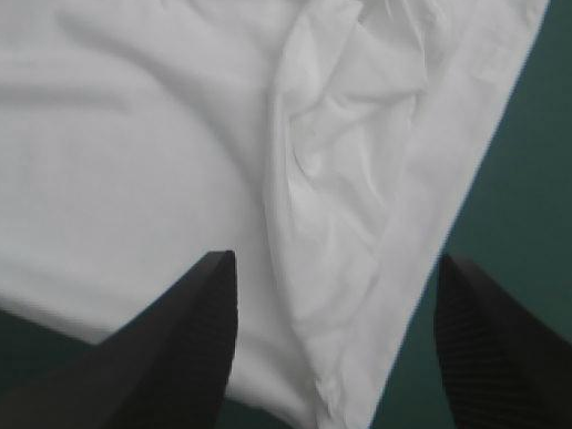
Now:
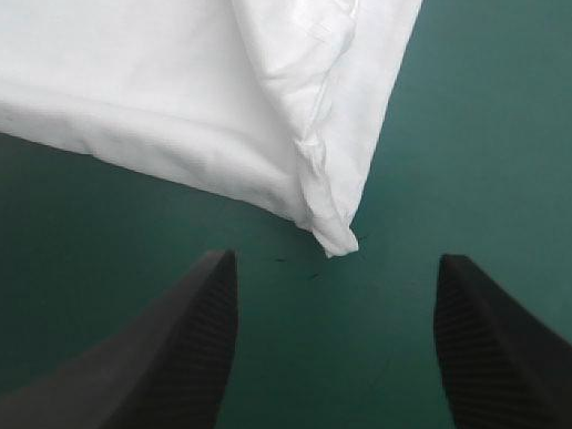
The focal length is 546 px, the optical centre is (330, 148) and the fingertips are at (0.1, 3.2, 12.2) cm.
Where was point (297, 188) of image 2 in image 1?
[313, 417]
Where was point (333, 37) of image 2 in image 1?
[359, 282]
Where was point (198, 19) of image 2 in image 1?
[238, 235]
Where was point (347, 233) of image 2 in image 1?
out of view
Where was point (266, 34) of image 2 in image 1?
[297, 282]
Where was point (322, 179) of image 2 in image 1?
[336, 419]
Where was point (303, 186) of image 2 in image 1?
[318, 421]
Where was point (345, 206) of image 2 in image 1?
[358, 425]
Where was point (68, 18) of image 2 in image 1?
[119, 227]
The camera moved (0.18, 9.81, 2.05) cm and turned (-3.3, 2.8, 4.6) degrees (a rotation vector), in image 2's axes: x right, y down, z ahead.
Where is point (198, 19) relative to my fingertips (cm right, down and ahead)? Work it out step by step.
Match in image 1: (238, 235)
Lens distortion: small
Without the rotation = (238, 235) rotated by (3.3, -2.8, -4.6) degrees = (217, 212)
Shift in y = 212 − 19 = 193 px
Pixels from centre = 212 − 148 = 64 px
Depth = (focal length × move down − pixels from centre × move ahead) ÷ shift = (546 × 9.81 − 64 × 2.05) ÷ 193 = (5356.26 − 131.2) ÷ 193 = 5225.06 ÷ 193 = 27.1 cm
Right of the camera = (x − centre x) × depth ÷ focal length = (198 − 330) × 27.1 ÷ 546 = -6.6 cm
Down from the camera = (y − centre y) × depth ÷ focal length = (19 − 148) × 27.1 ÷ 546 = -6.4 cm
From the fingertips = (right, down, depth) − fingertips = (-6.6, -6.4, 27.1) − (0.1, 3.2, 12.2) = (-6.7, -9.6, 14.9) cm
Is that point where the fingertips would close? no
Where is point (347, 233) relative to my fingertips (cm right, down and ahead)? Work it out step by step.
Match in image 1: out of view, so can't triangulate
Estimated depth ≈ 27.0 cm
Right of the camera = (x − centre x) × depth ÷ focal length = (347 − 330) × 27.0 ÷ 546 = 0.8 cm
Down from the camera = (y − centre y) × depth ÷ focal length = (233 − 148) × 27.0 ÷ 546 = 4.2 cm
From the fingertips = (right, down, depth) − fingertips = (0.8, 4.2, 27.0) − (0.1, 3.2, 12.2) = (0.7, 1.0, 14.8) cm
Is that point where the fingertips would close? no
